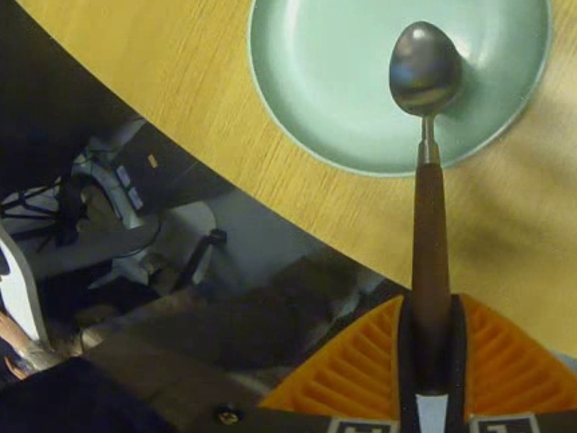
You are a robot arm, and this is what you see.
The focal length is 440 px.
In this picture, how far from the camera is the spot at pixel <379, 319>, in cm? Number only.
13.4
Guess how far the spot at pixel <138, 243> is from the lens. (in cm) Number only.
167.9
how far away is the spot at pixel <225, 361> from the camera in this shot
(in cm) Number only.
48.1
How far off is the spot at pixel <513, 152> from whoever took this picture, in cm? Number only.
25.3
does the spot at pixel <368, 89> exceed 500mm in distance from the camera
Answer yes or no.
no
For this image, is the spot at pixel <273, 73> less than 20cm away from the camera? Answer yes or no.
no
